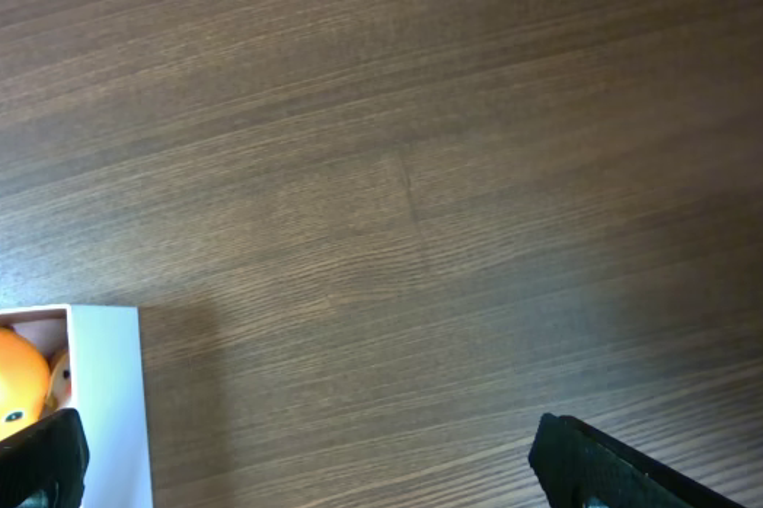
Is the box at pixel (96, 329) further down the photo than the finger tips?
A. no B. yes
A.
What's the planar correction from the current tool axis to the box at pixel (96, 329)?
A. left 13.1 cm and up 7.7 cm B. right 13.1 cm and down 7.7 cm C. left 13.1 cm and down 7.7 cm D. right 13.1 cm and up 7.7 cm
C.
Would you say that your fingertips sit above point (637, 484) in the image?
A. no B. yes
B.
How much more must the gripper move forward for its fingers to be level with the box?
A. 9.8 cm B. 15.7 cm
B.
